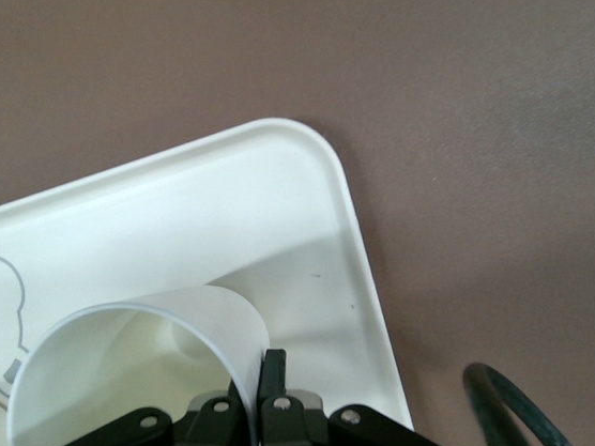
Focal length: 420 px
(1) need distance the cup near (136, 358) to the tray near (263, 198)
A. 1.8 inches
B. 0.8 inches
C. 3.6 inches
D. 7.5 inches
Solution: C
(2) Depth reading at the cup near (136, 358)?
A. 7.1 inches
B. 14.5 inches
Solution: A
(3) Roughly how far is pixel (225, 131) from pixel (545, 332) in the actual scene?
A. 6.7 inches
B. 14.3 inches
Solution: A
